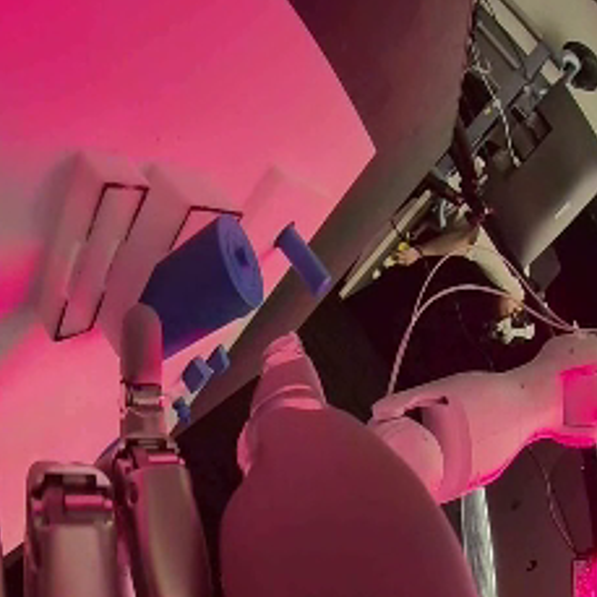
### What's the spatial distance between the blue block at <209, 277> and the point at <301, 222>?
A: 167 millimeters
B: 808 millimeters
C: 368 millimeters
A

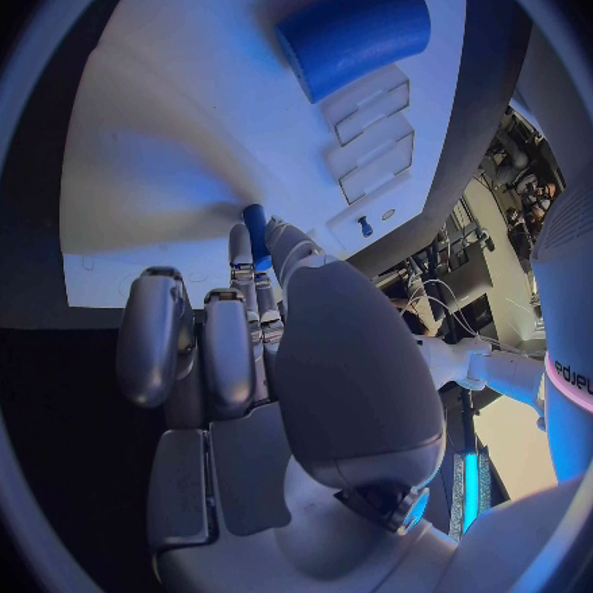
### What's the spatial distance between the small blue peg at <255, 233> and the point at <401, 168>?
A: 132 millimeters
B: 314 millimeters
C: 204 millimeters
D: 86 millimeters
A

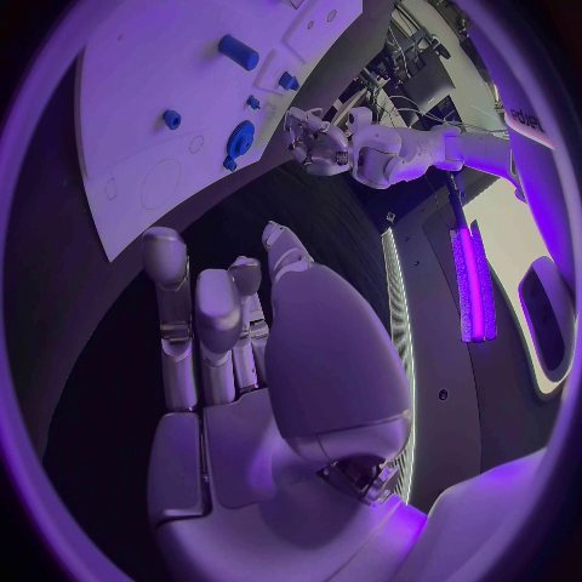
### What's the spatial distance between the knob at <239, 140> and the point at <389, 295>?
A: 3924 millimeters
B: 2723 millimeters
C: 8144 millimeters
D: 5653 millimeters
B

